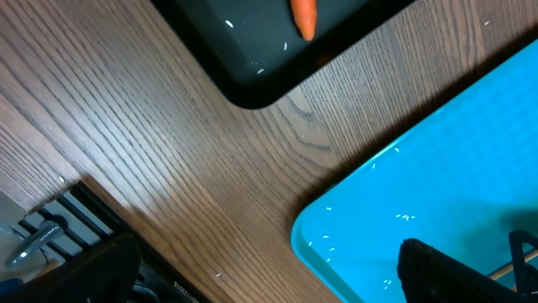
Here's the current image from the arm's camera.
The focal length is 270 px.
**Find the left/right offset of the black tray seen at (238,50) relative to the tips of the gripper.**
Just about 2.4 cm to the left.

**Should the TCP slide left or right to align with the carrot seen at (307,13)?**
Easy: right.

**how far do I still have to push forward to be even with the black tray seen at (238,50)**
The black tray seen at (238,50) is 15.2 cm ahead.

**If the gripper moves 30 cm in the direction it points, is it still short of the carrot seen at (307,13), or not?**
no

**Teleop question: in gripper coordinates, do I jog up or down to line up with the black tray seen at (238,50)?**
In the gripper's own frame, the vertical direction toward the black tray seen at (238,50) is up.

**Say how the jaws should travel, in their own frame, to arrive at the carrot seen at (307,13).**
Measured from the fingertips in the gripper frame, the carrot seen at (307,13) lies 2.7 cm to the right, 7.5 cm up and 14.4 cm forward.

